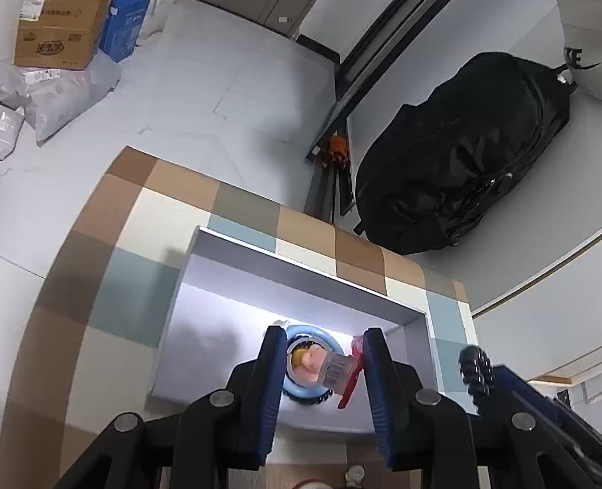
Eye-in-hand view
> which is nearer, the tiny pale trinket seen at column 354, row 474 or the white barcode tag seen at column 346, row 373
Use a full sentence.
Comparing the tiny pale trinket seen at column 354, row 474 and the white barcode tag seen at column 346, row 373, the smaller distance from the camera belongs to the white barcode tag.
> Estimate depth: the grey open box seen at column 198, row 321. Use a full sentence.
In this image, the depth of the grey open box seen at column 198, row 321 is roughly 20.3 cm.
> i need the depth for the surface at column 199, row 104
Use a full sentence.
From the lens, the surface at column 199, row 104 is about 104.3 cm away.
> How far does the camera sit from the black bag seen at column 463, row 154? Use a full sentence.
The black bag seen at column 463, row 154 has a depth from the camera of 42.7 cm.
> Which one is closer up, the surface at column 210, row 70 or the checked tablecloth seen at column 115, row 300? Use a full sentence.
Of the checked tablecloth seen at column 115, row 300 and the surface at column 210, row 70, the one nearer the lens is the checked tablecloth seen at column 115, row 300.
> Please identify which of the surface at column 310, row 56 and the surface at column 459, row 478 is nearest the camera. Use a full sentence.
Weighing the surface at column 310, row 56 against the surface at column 459, row 478 for camera distance, the nearer is the surface at column 459, row 478.
